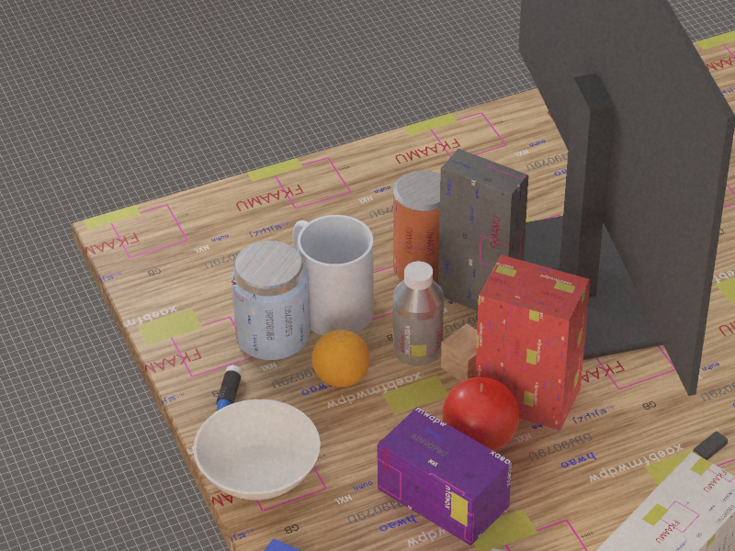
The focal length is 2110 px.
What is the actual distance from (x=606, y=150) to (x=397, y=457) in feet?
1.284

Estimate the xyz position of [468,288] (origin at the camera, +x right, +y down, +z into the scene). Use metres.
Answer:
(0.110, 0.015, 2.315)

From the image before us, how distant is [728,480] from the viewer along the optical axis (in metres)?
2.057

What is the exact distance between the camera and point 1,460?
2.997 metres

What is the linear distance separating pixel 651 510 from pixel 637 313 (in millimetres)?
337

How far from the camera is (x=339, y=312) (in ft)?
7.474

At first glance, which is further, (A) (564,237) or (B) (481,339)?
(A) (564,237)

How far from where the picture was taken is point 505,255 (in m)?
2.250

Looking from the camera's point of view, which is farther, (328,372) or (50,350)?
(50,350)

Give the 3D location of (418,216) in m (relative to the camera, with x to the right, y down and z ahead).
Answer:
(0.055, -0.064, 2.282)

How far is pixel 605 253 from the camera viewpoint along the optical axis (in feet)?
7.814

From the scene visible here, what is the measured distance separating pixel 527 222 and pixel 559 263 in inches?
2.94

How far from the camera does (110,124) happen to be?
139.10 inches

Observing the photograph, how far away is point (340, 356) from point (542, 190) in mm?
398

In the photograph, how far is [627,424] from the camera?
7.244 ft

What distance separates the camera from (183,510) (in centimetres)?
292.8

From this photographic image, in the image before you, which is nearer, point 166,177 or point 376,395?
point 376,395
